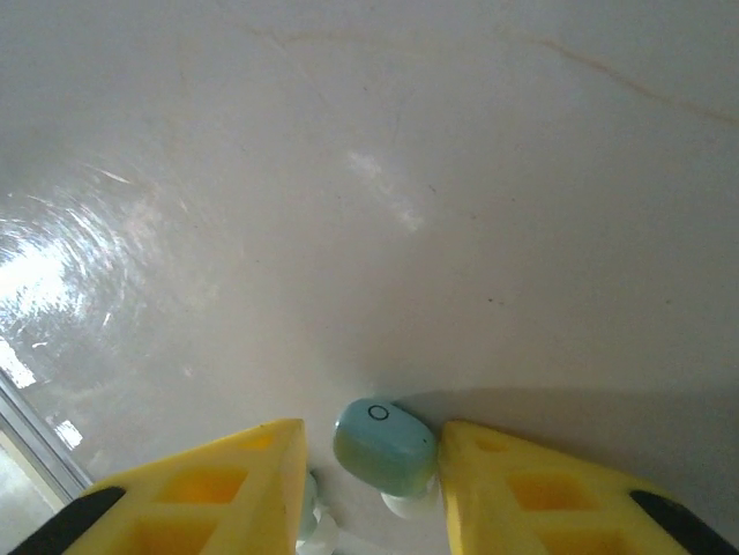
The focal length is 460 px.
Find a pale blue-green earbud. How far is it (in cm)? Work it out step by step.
Pixel: (387, 449)
Opposite edges: (365, 483), (421, 421)
Span in pixels = sqrt((421 - 365)^2 + (483 - 421)^2) = 84 px
Real span ≈ 1.6 cm
Depth = focal length * real span / span in pixels = 460 * 1.6 / 84 = 8.8 cm
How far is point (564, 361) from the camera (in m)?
0.073
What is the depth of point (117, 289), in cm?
13.2
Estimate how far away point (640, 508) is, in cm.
5.9
